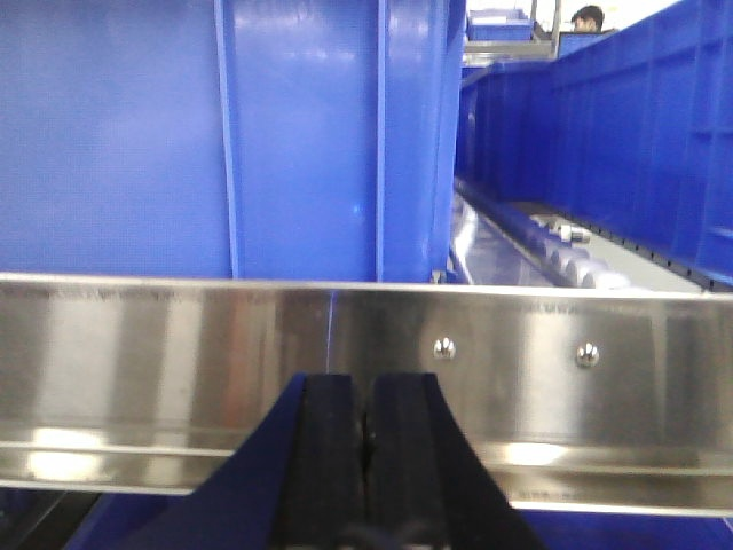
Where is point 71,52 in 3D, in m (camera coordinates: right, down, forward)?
(-0.117, -0.083, 0.239)

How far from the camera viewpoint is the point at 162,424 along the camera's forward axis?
247mm

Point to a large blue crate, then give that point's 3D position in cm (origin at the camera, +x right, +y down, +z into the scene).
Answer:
(229,138), at (-5.1, -4.7, 23.8)

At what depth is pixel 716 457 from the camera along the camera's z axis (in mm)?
236

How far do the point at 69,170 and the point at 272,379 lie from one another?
127mm

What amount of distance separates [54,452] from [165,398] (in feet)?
0.18

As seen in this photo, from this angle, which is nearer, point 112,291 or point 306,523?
point 306,523

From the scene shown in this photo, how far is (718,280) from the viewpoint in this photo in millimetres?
333

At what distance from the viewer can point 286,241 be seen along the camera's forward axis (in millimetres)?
256

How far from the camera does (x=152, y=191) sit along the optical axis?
0.826ft

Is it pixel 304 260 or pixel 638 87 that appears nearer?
pixel 304 260

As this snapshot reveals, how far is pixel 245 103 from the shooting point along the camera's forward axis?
0.24 metres

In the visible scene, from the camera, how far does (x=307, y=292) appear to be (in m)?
0.24

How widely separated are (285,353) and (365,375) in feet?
0.12

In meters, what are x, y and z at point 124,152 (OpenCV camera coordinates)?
(-0.099, -0.043, 0.248)

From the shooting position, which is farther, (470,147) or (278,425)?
(470,147)

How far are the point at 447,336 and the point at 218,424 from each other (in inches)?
4.15

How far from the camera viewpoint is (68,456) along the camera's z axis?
24.6 cm

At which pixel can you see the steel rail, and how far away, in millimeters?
(572, 389), 235 millimeters
